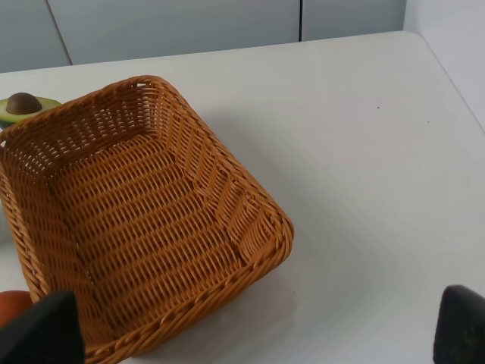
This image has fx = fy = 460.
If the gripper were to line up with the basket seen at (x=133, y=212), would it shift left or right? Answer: Left.
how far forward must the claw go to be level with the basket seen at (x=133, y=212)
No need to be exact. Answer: ~32 cm.
